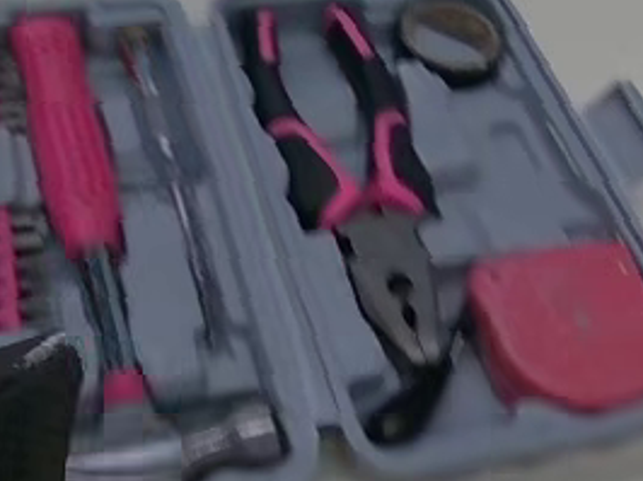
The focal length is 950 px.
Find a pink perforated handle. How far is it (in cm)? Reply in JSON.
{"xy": [71, 141], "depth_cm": 29.4}
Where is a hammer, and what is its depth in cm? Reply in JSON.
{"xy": [146, 455], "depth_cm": 24.0}
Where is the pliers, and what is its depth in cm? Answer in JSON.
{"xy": [375, 213], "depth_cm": 30.6}
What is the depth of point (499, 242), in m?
0.298
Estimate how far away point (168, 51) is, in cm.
32.6
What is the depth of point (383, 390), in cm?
27.4
